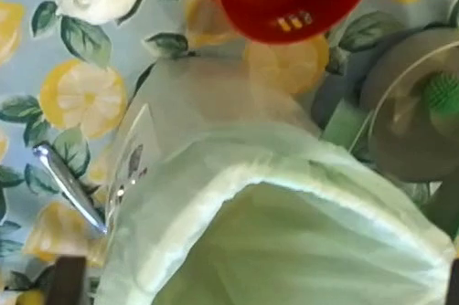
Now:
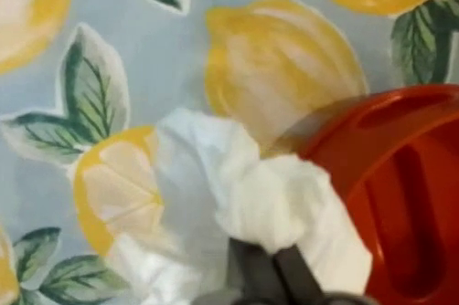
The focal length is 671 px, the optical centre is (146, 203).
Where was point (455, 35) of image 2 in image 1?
out of view
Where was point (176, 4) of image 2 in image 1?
out of view
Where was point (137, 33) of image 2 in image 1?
out of view
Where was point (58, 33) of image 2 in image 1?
out of view
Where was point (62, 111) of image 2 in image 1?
out of view
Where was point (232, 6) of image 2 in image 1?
out of view
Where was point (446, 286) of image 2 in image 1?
out of view
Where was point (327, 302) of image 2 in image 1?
on the gripper
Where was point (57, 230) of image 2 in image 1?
out of view
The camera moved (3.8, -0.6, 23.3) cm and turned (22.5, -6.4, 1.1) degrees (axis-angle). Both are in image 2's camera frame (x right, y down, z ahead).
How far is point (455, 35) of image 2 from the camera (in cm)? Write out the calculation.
In image 1: out of view, so can't triangulate
Estimated depth ≈ 28.5 cm
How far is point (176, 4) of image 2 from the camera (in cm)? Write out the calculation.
In image 1: out of view, so can't triangulate
Estimated depth ≈ 27.1 cm
